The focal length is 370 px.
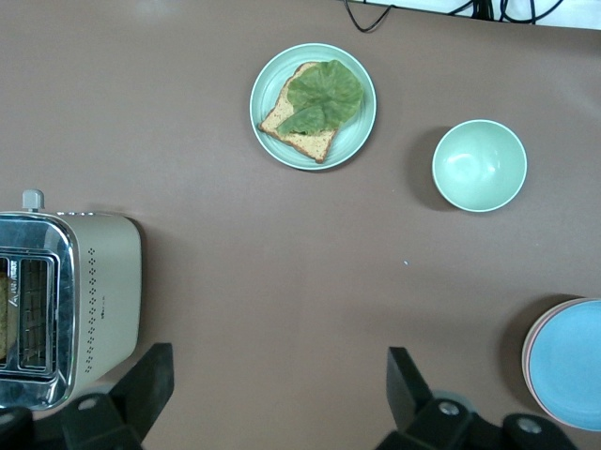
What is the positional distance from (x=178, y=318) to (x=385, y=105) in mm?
494

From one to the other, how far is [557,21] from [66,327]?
2.748ft

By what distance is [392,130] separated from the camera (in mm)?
585

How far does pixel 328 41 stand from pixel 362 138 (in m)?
0.172

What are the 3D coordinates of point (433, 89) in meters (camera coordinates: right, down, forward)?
(0.208, -0.224, 0.580)

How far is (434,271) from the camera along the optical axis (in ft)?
1.927

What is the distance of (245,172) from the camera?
23.77 inches

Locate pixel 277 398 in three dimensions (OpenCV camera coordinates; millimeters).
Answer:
(-44, 287, 610)

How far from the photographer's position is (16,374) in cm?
46.7

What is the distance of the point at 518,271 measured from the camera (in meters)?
0.578

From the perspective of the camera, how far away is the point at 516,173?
1.769 feet

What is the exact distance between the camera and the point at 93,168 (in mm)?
620

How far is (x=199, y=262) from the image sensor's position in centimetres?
61.4

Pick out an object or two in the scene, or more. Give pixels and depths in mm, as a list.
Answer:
- pale pink plate (528, 352): 546 mm

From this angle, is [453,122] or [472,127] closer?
[472,127]

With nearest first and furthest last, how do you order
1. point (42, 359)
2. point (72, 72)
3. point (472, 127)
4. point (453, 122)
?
1. point (42, 359)
2. point (472, 127)
3. point (453, 122)
4. point (72, 72)

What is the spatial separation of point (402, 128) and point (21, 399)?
25.96 inches

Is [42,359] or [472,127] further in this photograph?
[472,127]
